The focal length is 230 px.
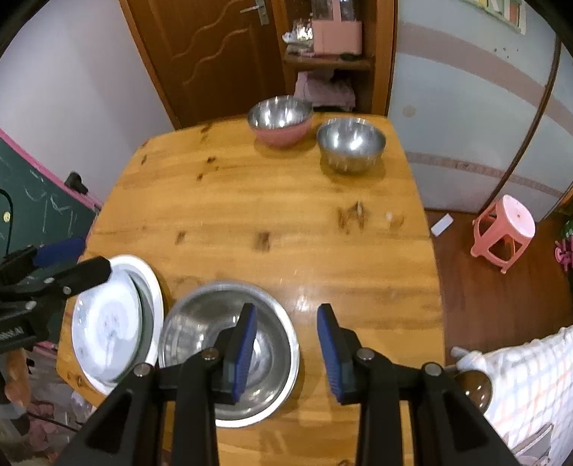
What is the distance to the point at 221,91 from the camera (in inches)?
49.44

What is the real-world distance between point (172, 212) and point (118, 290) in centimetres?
16.6

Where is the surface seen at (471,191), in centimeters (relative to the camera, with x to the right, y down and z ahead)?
(97.0, -24.1, 91.3)

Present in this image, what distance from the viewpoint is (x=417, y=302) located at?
241 millimetres

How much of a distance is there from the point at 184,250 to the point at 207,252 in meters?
0.043

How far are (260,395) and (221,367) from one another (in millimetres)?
179

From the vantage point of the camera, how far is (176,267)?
31.0cm

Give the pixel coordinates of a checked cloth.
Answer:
(541, 374)

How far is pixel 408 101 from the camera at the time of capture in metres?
0.623

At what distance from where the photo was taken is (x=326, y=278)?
0.275m

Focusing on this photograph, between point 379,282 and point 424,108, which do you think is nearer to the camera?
point 379,282

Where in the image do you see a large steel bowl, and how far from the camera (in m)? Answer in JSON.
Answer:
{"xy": [210, 329], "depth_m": 0.246}

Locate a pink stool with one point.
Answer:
(506, 231)

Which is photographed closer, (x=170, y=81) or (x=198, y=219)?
(x=198, y=219)

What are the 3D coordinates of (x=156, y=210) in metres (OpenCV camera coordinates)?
(-0.244, -0.046, 0.382)

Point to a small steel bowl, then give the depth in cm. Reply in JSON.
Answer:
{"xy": [351, 143], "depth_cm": 35.6}

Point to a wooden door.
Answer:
[210, 46]

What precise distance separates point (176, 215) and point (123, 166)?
1.050 m

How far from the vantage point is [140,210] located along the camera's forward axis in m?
0.392

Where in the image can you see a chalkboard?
(29, 209)

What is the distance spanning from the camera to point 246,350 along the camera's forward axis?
0.087 m

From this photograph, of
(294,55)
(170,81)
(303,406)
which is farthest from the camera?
(170,81)

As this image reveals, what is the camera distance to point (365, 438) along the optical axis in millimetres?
39
